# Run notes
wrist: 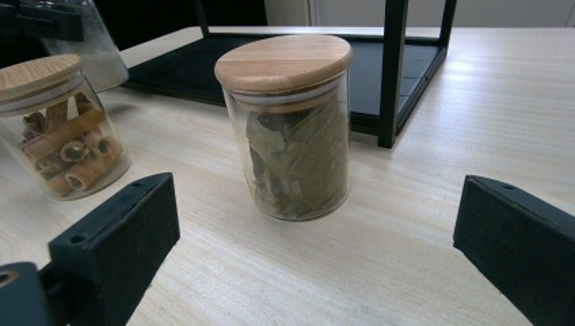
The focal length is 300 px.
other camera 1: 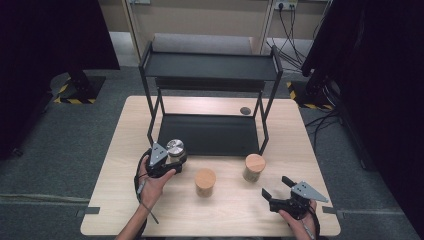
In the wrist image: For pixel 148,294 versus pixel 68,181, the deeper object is pixel 68,181.
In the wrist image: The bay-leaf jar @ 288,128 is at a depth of 13.9cm.
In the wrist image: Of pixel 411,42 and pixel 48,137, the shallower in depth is pixel 48,137.
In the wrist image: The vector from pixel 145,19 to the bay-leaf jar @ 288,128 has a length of 99.6cm.
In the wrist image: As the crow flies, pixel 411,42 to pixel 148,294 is 36.8cm.
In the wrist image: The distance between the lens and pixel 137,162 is 24.8cm.
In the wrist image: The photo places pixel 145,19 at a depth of 91.8cm.
